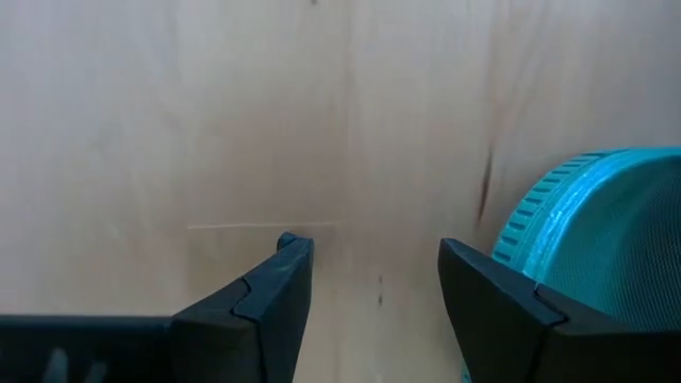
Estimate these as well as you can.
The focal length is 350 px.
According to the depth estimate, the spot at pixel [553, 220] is 3.9 inches from the camera.
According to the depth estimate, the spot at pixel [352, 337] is 4.4 inches from the camera.
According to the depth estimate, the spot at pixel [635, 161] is 4.2 inches from the camera.
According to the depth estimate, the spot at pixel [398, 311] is 4.5 inches from the camera.
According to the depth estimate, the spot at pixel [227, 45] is 3.4 inches from the camera.
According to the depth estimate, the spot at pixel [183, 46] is 3.3 inches from the camera.
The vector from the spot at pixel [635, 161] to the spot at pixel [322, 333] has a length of 4.4 inches.
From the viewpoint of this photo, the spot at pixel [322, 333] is 4.3 inches away.
